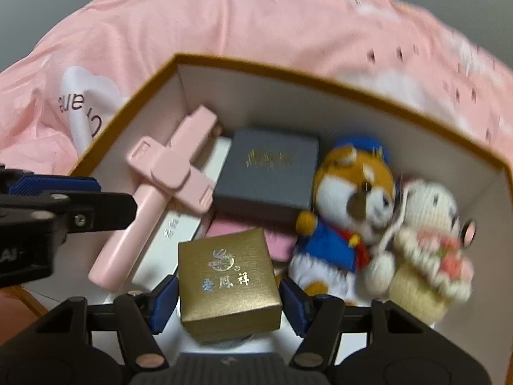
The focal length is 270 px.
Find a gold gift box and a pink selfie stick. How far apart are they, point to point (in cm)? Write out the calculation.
Gold gift box: pixel (229, 281), depth: about 13.3 cm
Pink selfie stick: pixel (165, 177), depth: about 18.9 cm
Gap across the image: about 7.6 cm
Depth gap = 18.9 - 13.3 = 5.6 cm
Distance = sqrt(gap across the image^2 + depth gap^2) = sqrt(7.6^2 + 5.6^2) = 9.4 cm
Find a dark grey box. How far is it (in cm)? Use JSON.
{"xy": [266, 170], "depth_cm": 19.7}
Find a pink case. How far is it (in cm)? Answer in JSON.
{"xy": [281, 243], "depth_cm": 20.7}
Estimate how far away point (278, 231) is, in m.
0.210
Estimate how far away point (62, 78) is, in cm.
20.9
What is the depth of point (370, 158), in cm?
16.6
